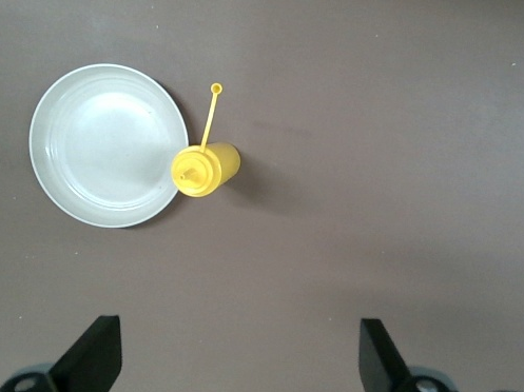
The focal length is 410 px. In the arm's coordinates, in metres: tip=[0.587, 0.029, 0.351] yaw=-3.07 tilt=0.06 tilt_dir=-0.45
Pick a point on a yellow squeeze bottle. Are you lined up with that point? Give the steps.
Yellow squeeze bottle: pixel (206, 165)
Spot straight below the gripper: (274, 202)
Error right in the image ~ -0.055 m
Error up in the image ~ 0.054 m
Image right, in the arm's axes = (cos(yaw), sin(yaw)) = (cos(-3.07), sin(-3.07)) = (-0.997, -0.072)
Image up, in the arm's axes = (-sin(yaw), cos(yaw)) = (0.072, -0.997)
Move = error right * image right + error up * image up = -0.055 * (-0.997, -0.072) + 0.054 * (0.072, -0.997) = (0.059, -0.050) m
Goal = tip + move = (0.587, 0.029) + (0.059, -0.050) = (0.646, -0.021) m
Length of the move = sqrt(0.059**2 + (-0.050)**2) = 0.077 m
Lined up (within 0.02 m)? 0.077 >= 0.02, so no
